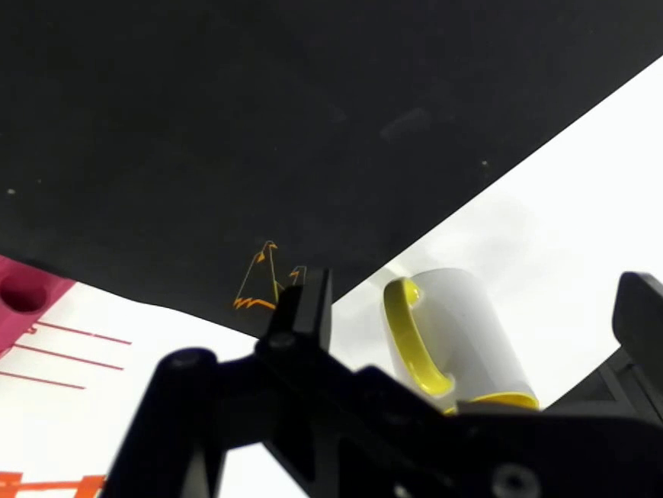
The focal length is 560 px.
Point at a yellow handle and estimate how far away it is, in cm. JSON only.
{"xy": [401, 293], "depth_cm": 32.3}
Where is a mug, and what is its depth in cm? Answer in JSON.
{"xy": [456, 361], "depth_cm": 31.6}
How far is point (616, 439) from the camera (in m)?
0.083
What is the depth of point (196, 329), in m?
0.361
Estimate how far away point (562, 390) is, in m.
0.564
